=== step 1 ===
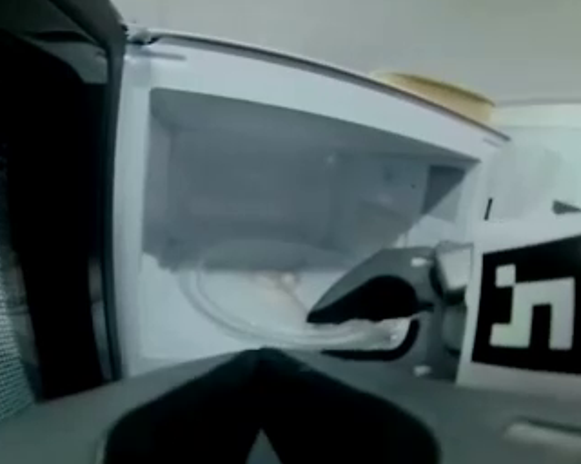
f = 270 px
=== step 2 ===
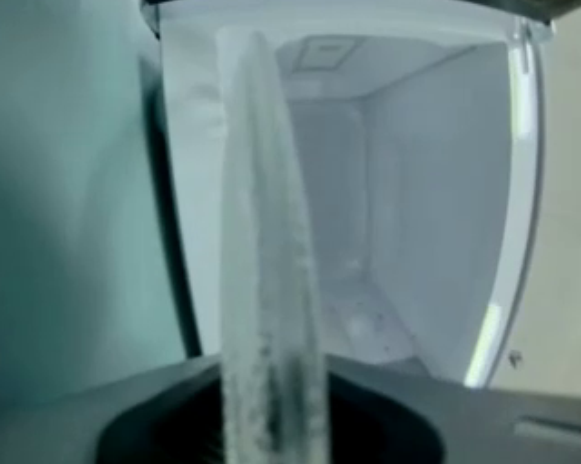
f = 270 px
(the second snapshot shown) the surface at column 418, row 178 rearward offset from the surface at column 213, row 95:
14.5 centimeters
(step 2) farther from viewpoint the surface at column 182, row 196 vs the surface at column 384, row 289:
the surface at column 384, row 289
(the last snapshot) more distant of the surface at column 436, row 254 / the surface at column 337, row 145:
the surface at column 337, row 145
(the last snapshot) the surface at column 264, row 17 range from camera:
11.8 centimeters
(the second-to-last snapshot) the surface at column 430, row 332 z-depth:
15.3 centimeters
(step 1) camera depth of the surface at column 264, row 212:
46.7 centimeters
